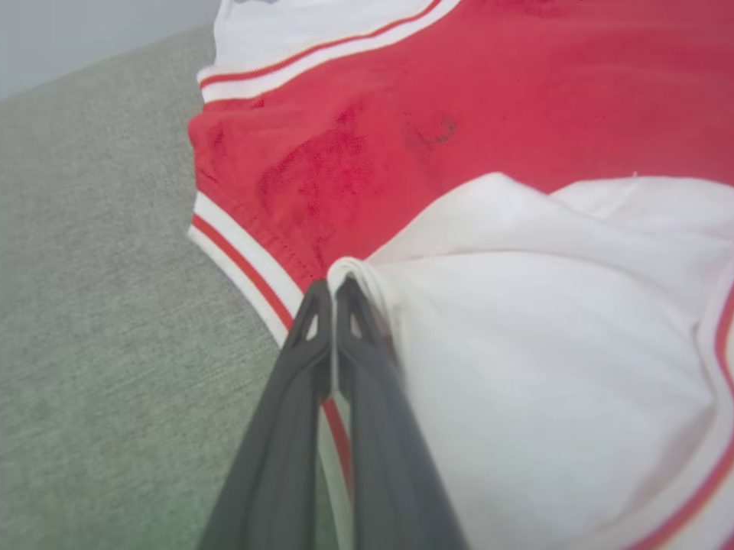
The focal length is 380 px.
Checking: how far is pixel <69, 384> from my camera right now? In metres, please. Roughly 0.111 metres.
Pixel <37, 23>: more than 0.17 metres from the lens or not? yes
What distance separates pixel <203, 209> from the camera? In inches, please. Roughly 5.0 inches.
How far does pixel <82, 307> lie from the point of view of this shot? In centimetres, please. It's 12.3 centimetres away.
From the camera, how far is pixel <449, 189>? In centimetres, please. 14.1 centimetres, roughly.
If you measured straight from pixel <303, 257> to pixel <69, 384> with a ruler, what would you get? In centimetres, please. The distance is about 8.3 centimetres.
